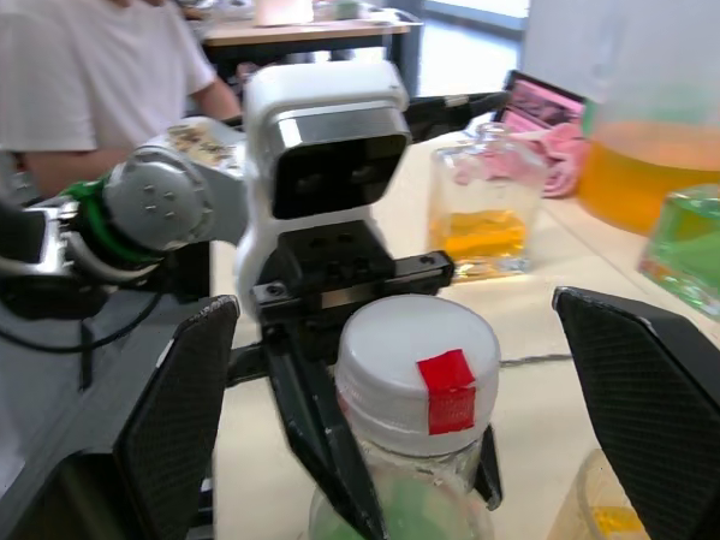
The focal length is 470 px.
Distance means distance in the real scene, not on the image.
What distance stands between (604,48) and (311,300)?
1.589ft

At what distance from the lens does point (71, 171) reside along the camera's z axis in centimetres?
82.1

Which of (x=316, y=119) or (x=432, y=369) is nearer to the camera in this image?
(x=432, y=369)

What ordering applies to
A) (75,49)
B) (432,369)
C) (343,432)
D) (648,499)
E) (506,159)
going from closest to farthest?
(648,499) → (432,369) → (343,432) → (506,159) → (75,49)

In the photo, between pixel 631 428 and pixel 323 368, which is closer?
pixel 631 428

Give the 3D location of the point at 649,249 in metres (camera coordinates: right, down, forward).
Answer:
(0.274, -0.019, 0.445)

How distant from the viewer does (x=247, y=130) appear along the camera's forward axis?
0.454ft

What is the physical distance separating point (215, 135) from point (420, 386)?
0.202 m

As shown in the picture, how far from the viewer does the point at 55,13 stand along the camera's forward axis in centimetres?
75.0

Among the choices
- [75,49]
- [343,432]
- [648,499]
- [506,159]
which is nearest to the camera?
[648,499]

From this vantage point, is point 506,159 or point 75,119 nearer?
point 506,159

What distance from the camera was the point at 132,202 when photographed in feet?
0.804

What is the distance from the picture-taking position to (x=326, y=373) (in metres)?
0.149

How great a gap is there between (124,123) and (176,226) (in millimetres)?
741

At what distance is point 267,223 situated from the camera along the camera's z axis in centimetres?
16.7

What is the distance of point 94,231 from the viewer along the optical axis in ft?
0.878

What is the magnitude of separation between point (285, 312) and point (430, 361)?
0.068m

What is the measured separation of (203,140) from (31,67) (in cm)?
73.4

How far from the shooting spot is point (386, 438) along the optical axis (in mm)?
103

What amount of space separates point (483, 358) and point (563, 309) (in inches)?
0.83

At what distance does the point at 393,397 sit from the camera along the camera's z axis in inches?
3.83

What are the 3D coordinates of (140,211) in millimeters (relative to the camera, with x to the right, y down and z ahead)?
(-117, -31, 247)

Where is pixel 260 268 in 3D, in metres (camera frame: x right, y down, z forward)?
(-0.038, 0.000, 0.177)
